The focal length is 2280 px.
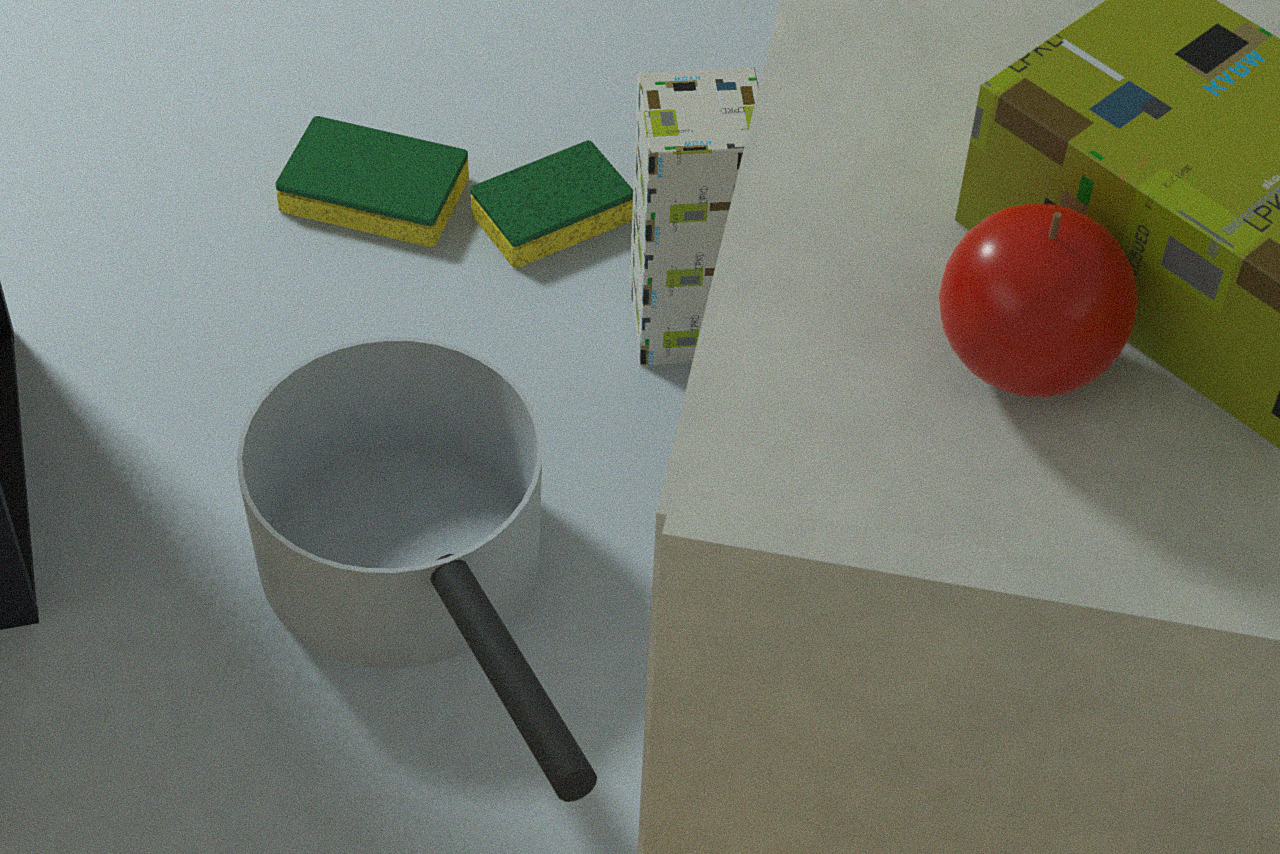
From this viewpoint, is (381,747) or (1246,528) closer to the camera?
(1246,528)

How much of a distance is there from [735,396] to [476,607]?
1.487 ft

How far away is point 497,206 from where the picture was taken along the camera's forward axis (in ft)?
4.900

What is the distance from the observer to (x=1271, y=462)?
76.0cm

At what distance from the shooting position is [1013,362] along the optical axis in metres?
0.741

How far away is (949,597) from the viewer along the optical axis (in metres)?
0.729

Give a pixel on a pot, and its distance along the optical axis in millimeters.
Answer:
[399, 497], 1366 millimeters

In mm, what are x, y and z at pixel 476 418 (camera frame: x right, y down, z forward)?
(-97, -5, 1356)

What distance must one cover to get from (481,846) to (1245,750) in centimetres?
55.4

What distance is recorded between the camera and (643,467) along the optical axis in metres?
1.391

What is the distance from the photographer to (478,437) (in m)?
1.368

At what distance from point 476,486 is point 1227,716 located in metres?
0.691

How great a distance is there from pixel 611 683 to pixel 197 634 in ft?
0.783

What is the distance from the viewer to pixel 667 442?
1404mm

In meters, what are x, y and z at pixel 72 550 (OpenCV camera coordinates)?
(-0.333, 0.072, 1.339)

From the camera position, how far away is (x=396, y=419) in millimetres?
1376

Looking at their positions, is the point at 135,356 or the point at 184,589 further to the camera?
the point at 135,356
